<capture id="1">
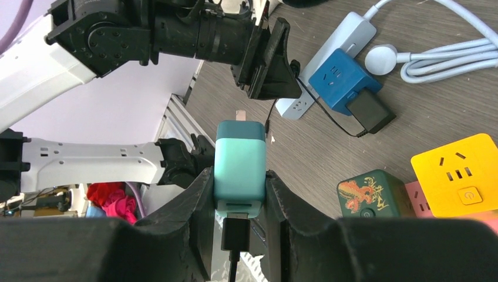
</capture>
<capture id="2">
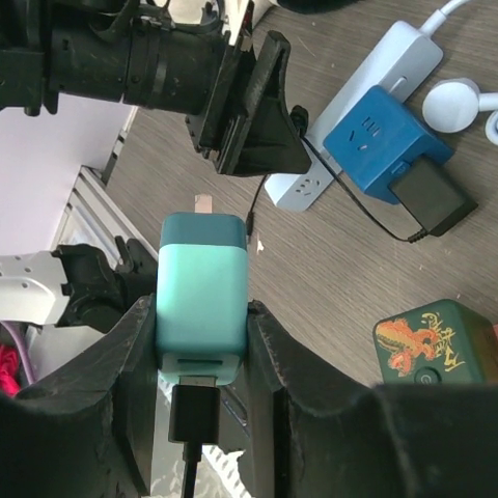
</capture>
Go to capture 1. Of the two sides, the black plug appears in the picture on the right.
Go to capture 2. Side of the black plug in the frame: right.
